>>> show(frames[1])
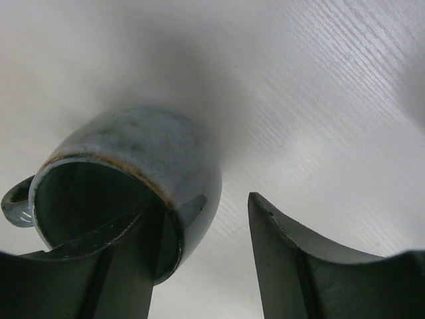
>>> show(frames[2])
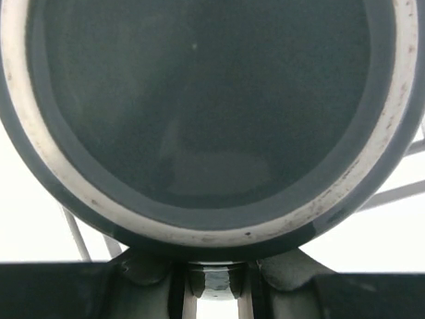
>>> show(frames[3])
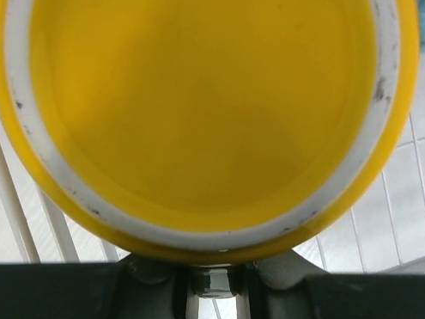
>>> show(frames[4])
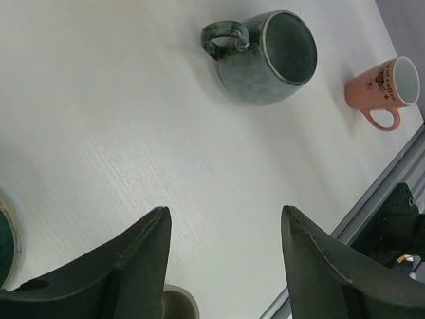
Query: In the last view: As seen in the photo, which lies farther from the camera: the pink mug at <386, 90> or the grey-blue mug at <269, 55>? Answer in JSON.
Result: {"answer": "pink mug"}
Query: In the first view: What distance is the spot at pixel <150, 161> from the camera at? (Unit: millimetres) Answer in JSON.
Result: {"answer_mm": 111}
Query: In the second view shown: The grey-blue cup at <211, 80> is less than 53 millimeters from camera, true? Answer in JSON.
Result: {"answer": false}
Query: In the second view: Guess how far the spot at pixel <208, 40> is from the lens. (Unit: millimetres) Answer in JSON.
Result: {"answer_mm": 70}
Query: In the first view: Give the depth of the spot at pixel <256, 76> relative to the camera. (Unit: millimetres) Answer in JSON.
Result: {"answer_mm": 162}
